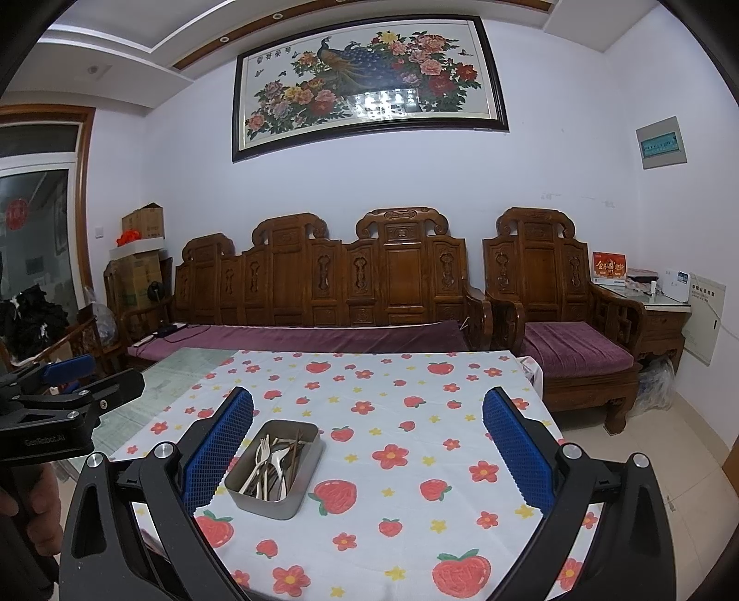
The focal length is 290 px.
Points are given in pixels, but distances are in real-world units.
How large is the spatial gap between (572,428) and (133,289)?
9.327 ft

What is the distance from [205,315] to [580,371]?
2220 millimetres

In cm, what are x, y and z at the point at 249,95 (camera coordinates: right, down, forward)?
(-84.4, -153.4, 145.9)

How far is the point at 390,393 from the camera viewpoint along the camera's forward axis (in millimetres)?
716

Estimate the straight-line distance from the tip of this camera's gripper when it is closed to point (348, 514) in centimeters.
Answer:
37.1

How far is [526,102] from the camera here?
1199 mm

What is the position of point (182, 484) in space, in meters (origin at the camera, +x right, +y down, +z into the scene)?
(-0.054, 0.051, 0.059)

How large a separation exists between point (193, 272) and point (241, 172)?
2.664ft

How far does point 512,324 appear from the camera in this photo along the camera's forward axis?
1.043 metres

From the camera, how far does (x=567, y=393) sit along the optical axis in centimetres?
89.6

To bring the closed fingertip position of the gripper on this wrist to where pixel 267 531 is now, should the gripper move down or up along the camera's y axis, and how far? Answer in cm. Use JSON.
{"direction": "down", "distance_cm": 30.4}

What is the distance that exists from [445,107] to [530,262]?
1.035 m

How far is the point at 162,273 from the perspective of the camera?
6.221 ft

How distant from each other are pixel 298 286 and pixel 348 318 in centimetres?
36.6

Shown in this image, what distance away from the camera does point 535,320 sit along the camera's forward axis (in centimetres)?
141.9

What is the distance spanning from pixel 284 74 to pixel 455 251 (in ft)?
5.498

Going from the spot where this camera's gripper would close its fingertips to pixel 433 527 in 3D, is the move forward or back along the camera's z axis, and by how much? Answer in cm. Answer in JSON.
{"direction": "forward", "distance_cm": 19.8}

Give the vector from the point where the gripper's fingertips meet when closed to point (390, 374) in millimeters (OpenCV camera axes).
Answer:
(66, 145, 686)

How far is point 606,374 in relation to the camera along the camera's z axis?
83.8 centimetres

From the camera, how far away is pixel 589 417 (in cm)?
105.7

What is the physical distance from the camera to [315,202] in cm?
161.8

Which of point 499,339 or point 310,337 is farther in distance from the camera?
point 310,337

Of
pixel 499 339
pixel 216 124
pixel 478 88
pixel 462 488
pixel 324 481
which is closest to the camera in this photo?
pixel 462 488

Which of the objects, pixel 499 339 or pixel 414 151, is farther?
pixel 414 151

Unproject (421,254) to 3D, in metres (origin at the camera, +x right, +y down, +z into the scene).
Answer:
(0.298, -0.315, 1.529)

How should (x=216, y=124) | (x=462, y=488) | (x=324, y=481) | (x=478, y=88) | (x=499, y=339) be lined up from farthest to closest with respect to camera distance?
(x=216, y=124)
(x=478, y=88)
(x=499, y=339)
(x=324, y=481)
(x=462, y=488)

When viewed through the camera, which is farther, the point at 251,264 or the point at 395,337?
the point at 251,264
